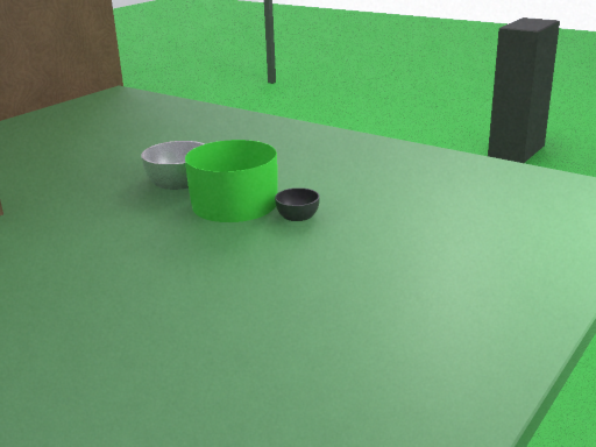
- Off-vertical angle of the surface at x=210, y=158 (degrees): 1 degree
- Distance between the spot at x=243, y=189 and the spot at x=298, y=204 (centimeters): 9 cm
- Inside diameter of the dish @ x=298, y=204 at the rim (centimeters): 6 cm
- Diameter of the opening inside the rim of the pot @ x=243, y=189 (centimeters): 12 cm
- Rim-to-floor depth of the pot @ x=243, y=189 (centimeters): 7 cm
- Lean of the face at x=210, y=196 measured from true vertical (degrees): 2 degrees
